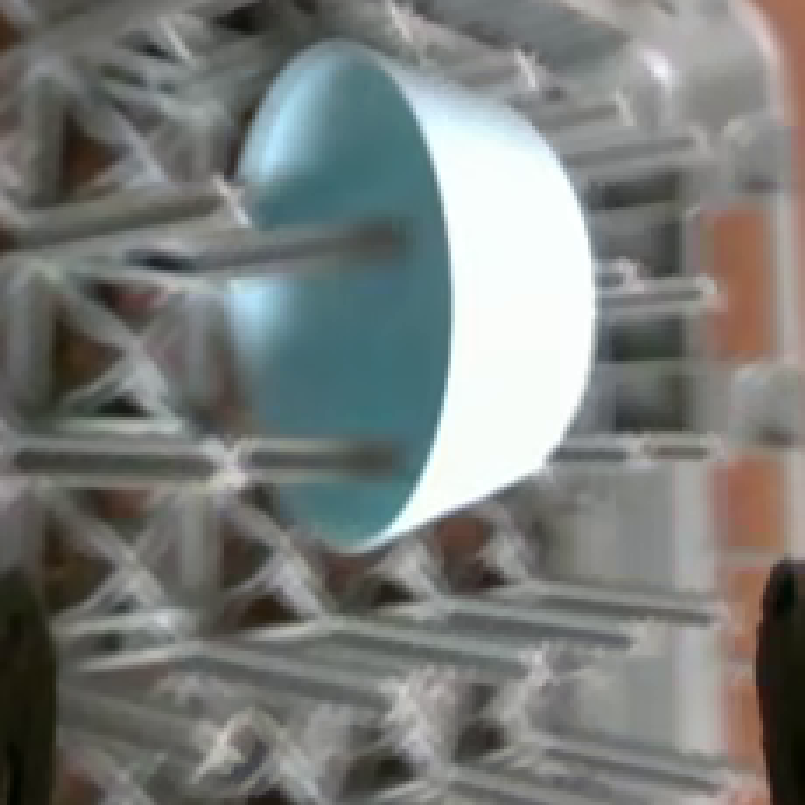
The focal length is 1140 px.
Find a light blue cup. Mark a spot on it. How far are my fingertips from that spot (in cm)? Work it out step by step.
Where the fingertips would meet: pixel (378, 663), depth ≈ 9.5 cm
Light blue cup: pixel (428, 362), depth ≈ 24.4 cm
Ahead = object depth - fingertip depth = 24.4 - 9.5 = 14.9 cm
Right of the fingertips ≈ 1.0 cm
Down from the fingertips ≈ -1.0 cm
Straight-line distance = √(ahead² + right² + down²) = √(14.9² + 1.0² + (-1.0)²) = 15.0 cm
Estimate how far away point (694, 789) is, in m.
0.416
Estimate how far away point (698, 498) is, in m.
0.436
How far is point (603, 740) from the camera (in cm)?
41.6
